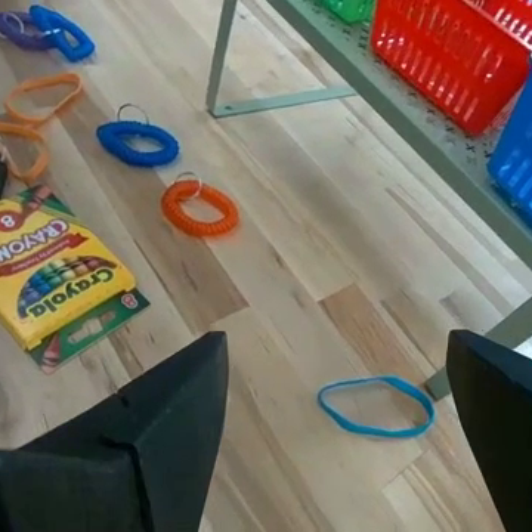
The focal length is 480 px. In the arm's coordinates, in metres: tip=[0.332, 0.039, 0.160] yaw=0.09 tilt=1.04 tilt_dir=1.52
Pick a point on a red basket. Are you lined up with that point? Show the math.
Red basket: at (486, 43)
Where the gripper would land, going straight down: (241, 508)
Offset right in the image ≈ 0.081 m
Offset up in the image ≈ 0.173 m
Image right, in the arm's axes = (cos(yaw), sin(yaw)) = (cos(0.09), sin(0.09)) = (0.996, 0.090)
Image up, in the arm's axes = (-sin(yaw), cos(yaw)) = (-0.090, 0.996)
Move = offset right · image right + offset up · image up = 0.081 · (0.996, 0.090) + 0.173 · (-0.090, 0.996) = (0.065, 0.180) m
Target = tip + move = (0.332, 0.039) + (0.065, 0.180) = (0.397, 0.219) m
Length of the move = √(0.065² + 0.180²) = 0.191 m
Lined up (within 0.02 m)? 0.191 ≥ 0.02, so no
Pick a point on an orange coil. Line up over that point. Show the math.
Orange coil: at (201, 207)
Where the gripper would land, going straight down: (241, 508)
Offset right in the image ≈ -0.048 m
Offset up in the image ≈ 0.205 m
Image right, in the arm's axes = (cos(yaw), sin(yaw)) = (cos(0.09), sin(0.09)) = (0.996, 0.090)
Image up, in the arm's axes = (-sin(yaw), cos(yaw)) = (-0.090, 0.996)
Move = offset right · image right + offset up · image up = -0.048 · (0.996, 0.090) + 0.205 · (-0.090, 0.996) = (-0.066, 0.200) m
Target = tip + move = (0.332, 0.039) + (-0.066, 0.200) = (0.266, 0.239) m
Length of the move = √((-0.066)² + 0.200²) = 0.211 m
Already lined up (within 0.02 m)? 0.211 ≥ 0.02, so no
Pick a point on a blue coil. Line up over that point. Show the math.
Blue coil: at (139, 144)
Where the gripper would land, going straight down: (241, 508)
Offset right in the image ≈ -0.105 m
Offset up in the image ≈ 0.260 m
Image right, in the arm's axes = (cos(yaw), sin(yaw)) = (cos(0.09), sin(0.09)) = (0.996, 0.090)
Image up, in the arm's axes = (-sin(yaw), cos(yaw)) = (-0.090, 0.996)
Move = offset right · image right + offset up · image up = -0.105 · (0.996, 0.090) + 0.260 · (-0.090, 0.996) = (-0.128, 0.250) m
Target = tip + move = (0.332, 0.039) + (-0.128, 0.250) = (0.204, 0.289) m
Length of the move = √((-0.128)² + 0.250²) = 0.281 m
Already lined up (within 0.02 m)? 0.281 ≥ 0.02, so no
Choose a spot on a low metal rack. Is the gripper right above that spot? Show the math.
Low metal rack: at (441, 148)
Where the gripper would land, going straight down: (241, 508)
Offset right in the image ≈ 0.076 m
Offset up in the image ≈ 0.151 m
Image right, in the arm's axes = (cos(yaw), sin(yaw)) = (cos(0.09), sin(0.09)) = (0.996, 0.090)
Image up, in the arm's axes = (-sin(yaw), cos(yaw)) = (-0.090, 0.996)
Move = offset right · image right + offset up · image up = 0.076 · (0.996, 0.090) + 0.151 · (-0.090, 0.996) = (0.062, 0.157) m
Target = tip + move = (0.332, 0.039) + (0.062, 0.157) = (0.394, 0.196) m
Length of the move = √(0.062² + 0.157²) = 0.169 m
Lined up (within 0.02 m)? 0.169 ≥ 0.02, so no
